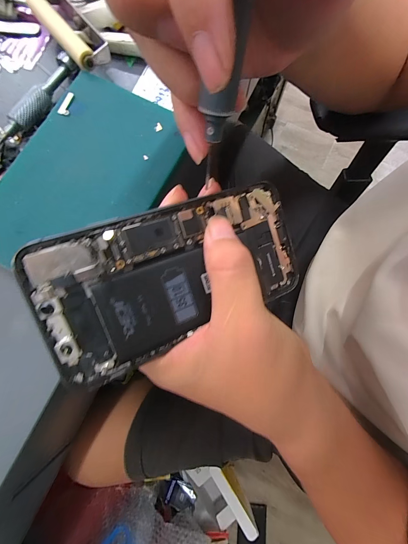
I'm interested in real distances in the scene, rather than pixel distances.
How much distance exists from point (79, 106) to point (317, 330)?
1.069 feet

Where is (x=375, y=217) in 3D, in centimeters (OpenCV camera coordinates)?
(18.3, -5.8, 25.9)

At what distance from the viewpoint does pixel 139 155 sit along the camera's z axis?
18.8 centimetres

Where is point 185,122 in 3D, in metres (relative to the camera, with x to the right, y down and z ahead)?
(-0.009, -0.074, 0.120)

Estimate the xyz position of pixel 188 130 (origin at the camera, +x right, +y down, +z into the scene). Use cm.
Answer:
(-0.8, -7.1, 12.1)

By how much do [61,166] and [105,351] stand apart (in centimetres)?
14.9

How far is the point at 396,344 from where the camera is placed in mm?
191

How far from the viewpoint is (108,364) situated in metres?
0.124

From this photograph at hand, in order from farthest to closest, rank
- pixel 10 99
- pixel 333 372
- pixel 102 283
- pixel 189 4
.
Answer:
pixel 333 372 > pixel 10 99 > pixel 102 283 > pixel 189 4

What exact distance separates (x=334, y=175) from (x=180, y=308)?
1.125 metres

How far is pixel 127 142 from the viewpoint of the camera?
0.190 meters

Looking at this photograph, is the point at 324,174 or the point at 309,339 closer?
the point at 309,339

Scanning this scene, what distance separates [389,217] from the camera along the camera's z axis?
25.0cm

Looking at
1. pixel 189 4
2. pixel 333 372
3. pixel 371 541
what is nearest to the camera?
pixel 189 4

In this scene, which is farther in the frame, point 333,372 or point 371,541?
point 333,372

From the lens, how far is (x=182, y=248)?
5.37 inches

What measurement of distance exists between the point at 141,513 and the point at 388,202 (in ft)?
2.460

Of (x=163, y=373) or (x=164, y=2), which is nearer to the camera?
(x=164, y=2)

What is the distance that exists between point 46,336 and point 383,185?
1.021ft

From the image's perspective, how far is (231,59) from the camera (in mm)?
80

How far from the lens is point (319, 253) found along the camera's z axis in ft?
1.016

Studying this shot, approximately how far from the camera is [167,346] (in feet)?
0.437

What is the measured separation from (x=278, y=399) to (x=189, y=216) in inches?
4.15
